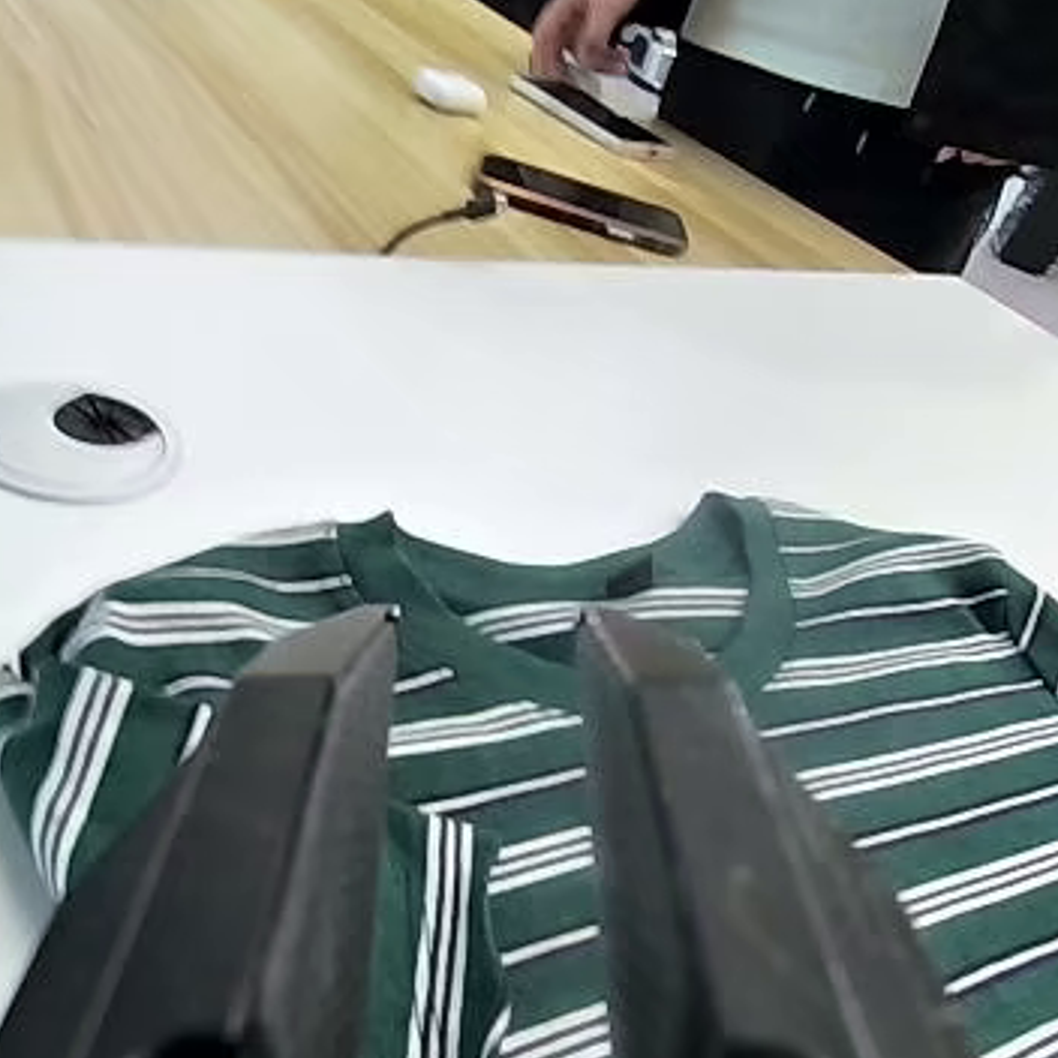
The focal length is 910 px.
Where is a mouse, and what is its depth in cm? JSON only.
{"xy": [452, 94], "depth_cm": 70.5}
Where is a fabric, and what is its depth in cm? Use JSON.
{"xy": [846, 154], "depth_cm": 85.3}
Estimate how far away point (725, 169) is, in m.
0.840
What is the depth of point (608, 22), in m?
0.841
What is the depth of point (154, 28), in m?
0.609
